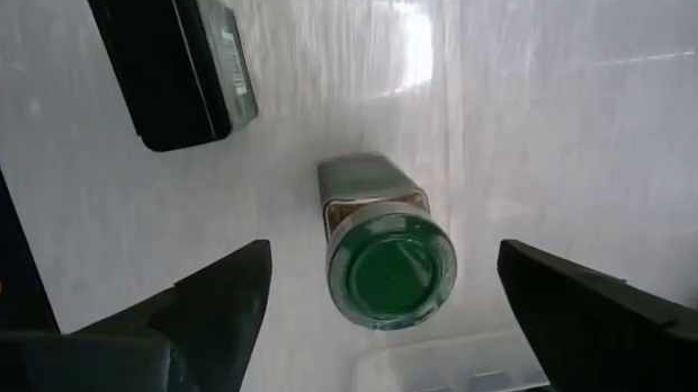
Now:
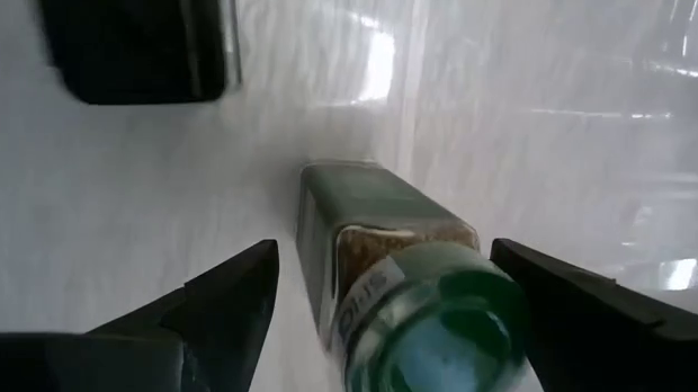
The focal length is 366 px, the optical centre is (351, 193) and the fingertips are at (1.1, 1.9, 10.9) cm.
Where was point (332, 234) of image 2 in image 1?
[323, 208]
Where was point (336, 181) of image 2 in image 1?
[330, 172]
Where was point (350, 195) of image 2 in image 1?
[337, 180]
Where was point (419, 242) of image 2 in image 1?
[371, 204]
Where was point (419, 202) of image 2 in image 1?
[387, 177]
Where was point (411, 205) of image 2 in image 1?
[379, 181]
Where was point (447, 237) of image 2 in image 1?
[398, 198]
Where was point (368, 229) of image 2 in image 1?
[344, 202]
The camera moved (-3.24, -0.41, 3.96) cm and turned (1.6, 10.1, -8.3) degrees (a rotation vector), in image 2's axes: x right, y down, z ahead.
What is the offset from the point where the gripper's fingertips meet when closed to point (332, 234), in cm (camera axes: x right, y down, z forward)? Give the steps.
Same point in image 1: (323, 208)
Lens distortion: small
With the camera's turn undone = (323, 208) rotated by (-1.6, -10.1, 8.3) degrees = (254, 210)
Shift in x = 254 - 332 = -78 px
Pixels from centre = 254 - 351 = -97 px
Depth = (focal length · move right - pixels from centre · move ahead) / shift = (366 · (-3.24) - (-97) · 3.96) / (-78) = (-1185.84 - (-384.12)) / (-78) = -801.72 / (-78) = 10.3 cm
Right of the camera = (x - centre x) · depth / focal length = (332 - 351) · 10.3 / 366 = -0.5 cm
Down from the camera = (y - centre y) · depth / focal length = (234 - 193) · 10.3 / 366 = 1.2 cm
Offset = (right, down, depth) - fingertips = (-0.5, 1.2, 10.3) - (1.1, 1.9, 10.9) = (-1.6, -0.7, -0.6) cm
If I closed now, would that point be between the fingertips? yes
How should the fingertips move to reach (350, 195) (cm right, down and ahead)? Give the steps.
Same point in image 1: (337, 180)
Lens distortion: small
With the camera's turn undone = (337, 180) rotated by (-1.6, -10.1, 8.3) degrees = (273, 183)
Shift in x = 273 - 350 = -77 px
Pixels from centre = 273 - 351 = -78 px
Depth = (focal length · move right - pixels from centre · move ahead) / shift = (366 · (-3.24) - (-78) · 3.96) / (-77) = (-1185.84 - (-308.88)) / (-77) = -876.96 / (-77) = 11.4 cm
Right of the camera = (x - centre x) · depth / focal length = (350 - 351) · 11.4 / 366 = 0.0 cm
Down from the camera = (y - centre y) · depth / focal length = (195 - 193) · 11.4 / 366 = 0.1 cm
Offset = (right, down, depth) - fingertips = (0.0, 0.1, 11.4) - (1.1, 1.9, 10.9) = (-1.1, -1.8, 0.5) cm
If I closed now, would that point be between the fingertips? maybe
